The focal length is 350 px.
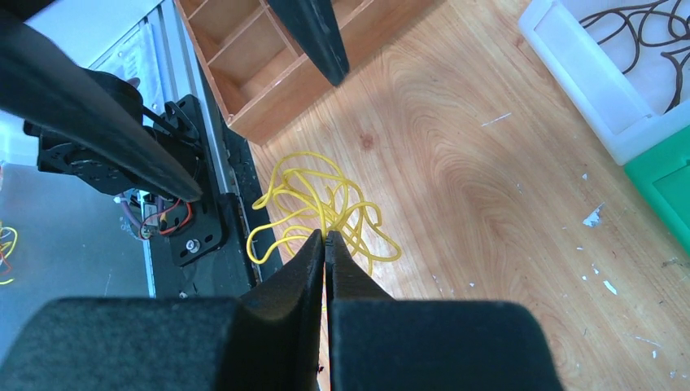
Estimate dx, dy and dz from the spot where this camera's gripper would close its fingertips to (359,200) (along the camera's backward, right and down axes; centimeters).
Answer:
(-14.6, 2.1, -1.3)

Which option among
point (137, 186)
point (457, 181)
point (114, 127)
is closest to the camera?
point (114, 127)

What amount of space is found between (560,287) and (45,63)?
0.868 ft

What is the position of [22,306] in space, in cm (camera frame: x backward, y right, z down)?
(-47.5, -43.7, 15.5)

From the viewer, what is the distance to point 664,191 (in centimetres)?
17.9

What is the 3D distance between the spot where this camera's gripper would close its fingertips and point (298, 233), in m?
0.169

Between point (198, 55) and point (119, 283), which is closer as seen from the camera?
point (198, 55)

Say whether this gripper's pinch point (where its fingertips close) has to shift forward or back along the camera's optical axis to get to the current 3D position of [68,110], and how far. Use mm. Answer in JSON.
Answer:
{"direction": "back", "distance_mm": 64}

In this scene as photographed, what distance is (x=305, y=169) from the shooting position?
316 millimetres

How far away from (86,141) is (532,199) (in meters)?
0.247

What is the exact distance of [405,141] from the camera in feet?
0.956

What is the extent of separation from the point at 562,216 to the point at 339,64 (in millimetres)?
189

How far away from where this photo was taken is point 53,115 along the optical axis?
0.084m

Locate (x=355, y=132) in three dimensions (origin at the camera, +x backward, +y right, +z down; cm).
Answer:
(-31.5, 1.2, -5.5)

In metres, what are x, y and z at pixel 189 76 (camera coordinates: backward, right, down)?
(-0.448, -0.197, -0.151)

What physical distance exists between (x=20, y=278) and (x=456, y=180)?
60.5cm

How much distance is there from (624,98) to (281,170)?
0.263 m

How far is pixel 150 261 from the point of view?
38.6 cm

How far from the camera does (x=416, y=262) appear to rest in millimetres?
262

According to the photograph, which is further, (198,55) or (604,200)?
(198,55)

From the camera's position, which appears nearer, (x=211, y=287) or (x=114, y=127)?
(x=114, y=127)

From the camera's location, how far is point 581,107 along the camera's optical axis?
0.213 meters

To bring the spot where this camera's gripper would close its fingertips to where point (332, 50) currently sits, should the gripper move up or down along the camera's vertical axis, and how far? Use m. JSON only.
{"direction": "up", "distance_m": 0.068}

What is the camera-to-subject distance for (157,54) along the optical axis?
49.3 cm

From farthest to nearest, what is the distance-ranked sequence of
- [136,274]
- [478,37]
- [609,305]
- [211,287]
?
[136,274]
[211,287]
[478,37]
[609,305]

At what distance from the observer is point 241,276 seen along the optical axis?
0.330 metres

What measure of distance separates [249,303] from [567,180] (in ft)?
0.772
